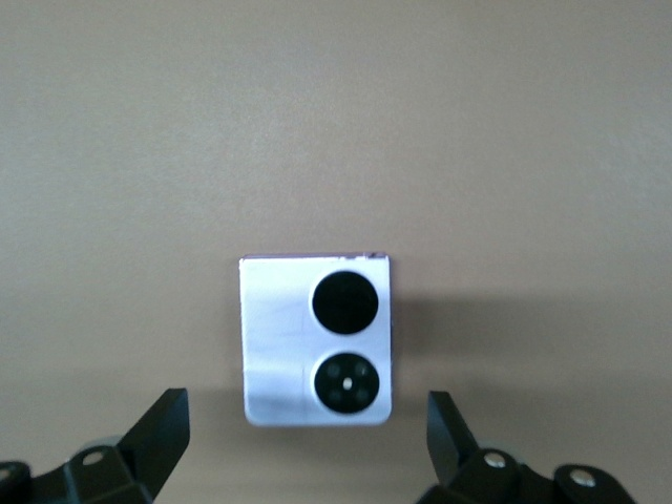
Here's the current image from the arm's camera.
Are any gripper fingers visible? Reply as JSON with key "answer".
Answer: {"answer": "yes"}
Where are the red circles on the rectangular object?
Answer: The circles on the object are black, not red, and they sit one above the other on its right side.
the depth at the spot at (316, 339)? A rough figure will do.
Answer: 20 centimetres
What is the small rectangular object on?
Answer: A plain beige surface
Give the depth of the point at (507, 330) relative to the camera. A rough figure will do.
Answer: 21 centimetres
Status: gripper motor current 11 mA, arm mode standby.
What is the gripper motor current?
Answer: The gripper motor current is 11 mA.
